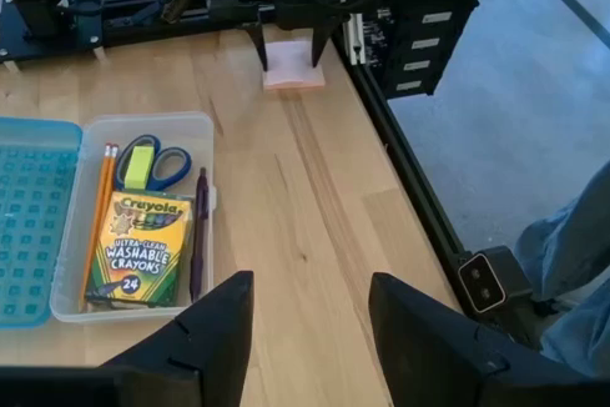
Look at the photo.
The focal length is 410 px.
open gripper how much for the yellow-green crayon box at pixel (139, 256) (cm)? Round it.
Approximately 7 centimeters.

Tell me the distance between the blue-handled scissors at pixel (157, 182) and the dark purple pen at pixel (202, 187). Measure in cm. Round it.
Approximately 5 centimeters.

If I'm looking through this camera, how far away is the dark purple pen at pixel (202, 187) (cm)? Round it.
Approximately 40 centimeters.

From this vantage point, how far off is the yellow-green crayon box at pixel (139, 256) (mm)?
Approximately 344 millimeters.

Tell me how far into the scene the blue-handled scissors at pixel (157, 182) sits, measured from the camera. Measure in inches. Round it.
Approximately 16 inches.

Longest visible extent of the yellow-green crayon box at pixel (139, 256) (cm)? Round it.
Approximately 10 centimeters.

